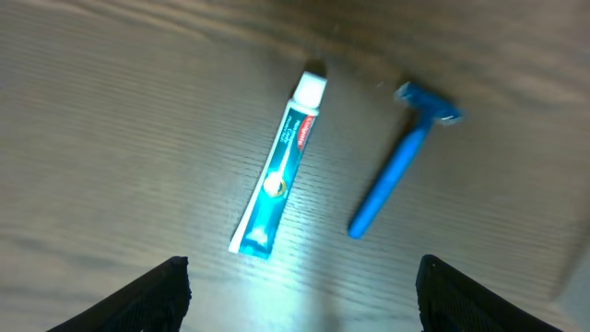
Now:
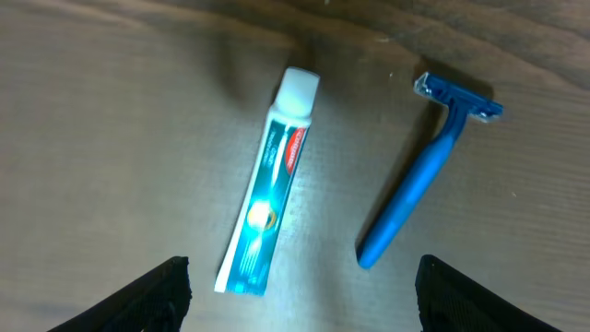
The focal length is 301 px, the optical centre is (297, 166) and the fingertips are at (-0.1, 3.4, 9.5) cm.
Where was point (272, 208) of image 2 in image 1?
[283, 179]
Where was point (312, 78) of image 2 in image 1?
[321, 80]
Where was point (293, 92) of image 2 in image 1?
[307, 89]
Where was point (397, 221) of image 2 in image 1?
[381, 197]
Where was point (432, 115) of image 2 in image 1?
[409, 118]
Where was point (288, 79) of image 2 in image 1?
[304, 80]
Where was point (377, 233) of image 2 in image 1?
[365, 208]
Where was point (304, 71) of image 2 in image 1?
[316, 75]
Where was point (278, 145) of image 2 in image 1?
[293, 127]
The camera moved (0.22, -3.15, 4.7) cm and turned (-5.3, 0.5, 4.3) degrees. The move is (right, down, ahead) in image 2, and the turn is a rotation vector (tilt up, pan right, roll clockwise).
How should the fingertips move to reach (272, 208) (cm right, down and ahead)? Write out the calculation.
Same point in image 1: (283, 179)
Lens distortion: small
With the camera's turn undone = (283, 179) rotated by (5.3, -0.5, -4.3) degrees = (280, 152)
Disparity in y = 152 - 208 = -56 px
Pixels from centre = 152 - 166 = -14 px
Depth = (focal length * move down - pixels from centre * move ahead) / disparity = (301 * (-3.15) - (-14) * 4.7) / (-56) = (-948.15 - (-65.8)) / (-56) = -882.35 / (-56) = 15.8 cm
Right of the camera = (x - centre x) * depth / focal length = (272 - 297) * 15.8 / 301 = -1.3 cm
Down from the camera = (y - centre y) * depth / focal length = (208 - 166) * 15.8 / 301 = 2.2 cm
From the fingertips = (right, down, depth) - fingertips = (-1.3, 2.2, 15.8) - (-0.1, 3.4, 9.5) = (-1.2, -1.2, 6.3) cm
Between the fingers? no
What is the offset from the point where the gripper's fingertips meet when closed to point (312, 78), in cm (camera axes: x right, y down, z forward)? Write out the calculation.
Same point in image 1: (321, 80)
Lens distortion: small
With the camera's turn undone = (321, 80) rotated by (5.3, -0.5, -4.3) degrees = (311, 48)
Disparity in y = 48 - 78 = -30 px
Pixels from centre = 48 - 166 = -118 px
Depth = (focal length * move down - pixels from centre * move ahead) / disparity = (301 * (-3.15) - (-118) * 4.7) / (-30) = (-948.15 - (-554.6)) / (-30) = -393.55 / (-30) = 13.1 cm
Right of the camera = (x - centre x) * depth / focal length = (312 - 297) * 13.1 / 301 = 0.7 cm
Down from the camera = (y - centre y) * depth / focal length = (78 - 166) * 13.1 / 301 = -3.8 cm
From the fingertips = (right, down, depth) - fingertips = (0.7, -3.8, 13.1) - (-0.1, 3.4, 9.5) = (0.8, -7.2, 3.6) cm
Between the fingers? no
